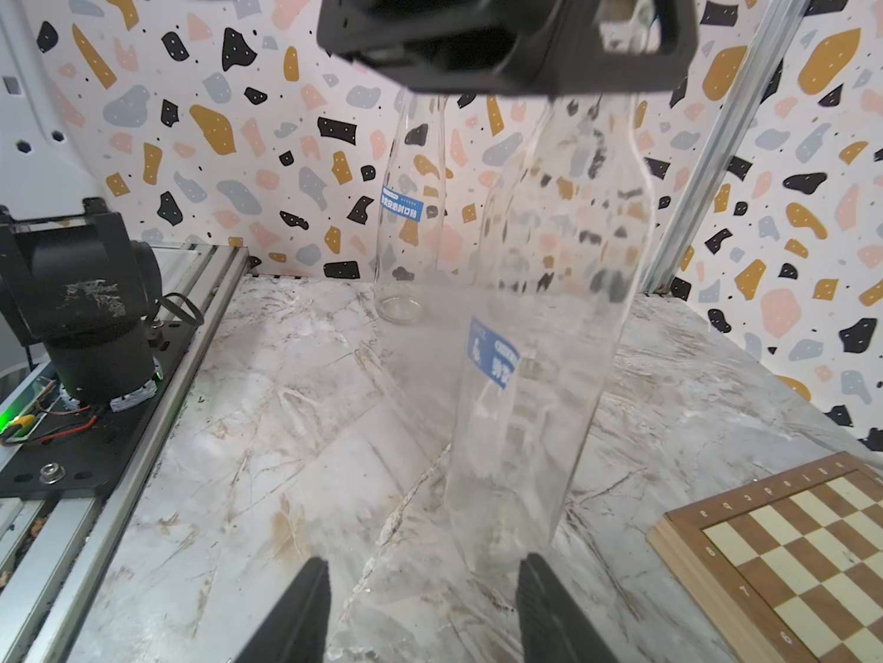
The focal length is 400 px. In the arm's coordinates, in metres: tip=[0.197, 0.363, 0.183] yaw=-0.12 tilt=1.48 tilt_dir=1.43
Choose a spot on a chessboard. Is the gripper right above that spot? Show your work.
Chessboard: pixel (839, 584)
Spot straight below the gripper: below the image
Error right in the image ≈ 0.296 m
Error up in the image ≈ 0.093 m
Image right, in the arm's axes = (cos(yaw), sin(yaw)) = (cos(-0.12), sin(-0.12)) = (0.993, -0.120)
Image up, in the arm's axes = (-sin(yaw), cos(yaw)) = (0.120, 0.993)
Move = error right * image right + error up * image up = 0.296 * (0.993, -0.120) + 0.093 * (0.120, 0.993) = (0.305, 0.057) m
New position = tip + move = (0.197, 0.363) + (0.305, 0.057) = (0.502, 0.420) m
Distance to move = sqrt(0.305^2 + 0.057^2) = 0.310 m
Lined up (within 0.02 m)? 0.310 >= 0.02, so no
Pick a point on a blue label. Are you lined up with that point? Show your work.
Blue label: pixel (400, 204)
Spot straight below the gripper: below the image
Error right in the image ≈ -0.028 m
Error up in the image ≈ 0.377 m
Image right, in the arm's axes = (cos(yaw), sin(yaw)) = (cos(-0.12), sin(-0.12)) = (0.993, -0.120)
Image up, in the arm's axes = (-sin(yaw), cos(yaw)) = (0.120, 0.993)
Move = error right * image right + error up * image up = -0.028 * (0.993, -0.120) + 0.377 * (0.120, 0.993) = (0.017, 0.378) m
New position = tip + move = (0.197, 0.363) + (0.017, 0.378) = (0.214, 0.741) m
Distance to move = sqrt(0.017^2 + 0.378^2) = 0.378 m
Lined up (within 0.02 m)? 0.378 >= 0.02, so no
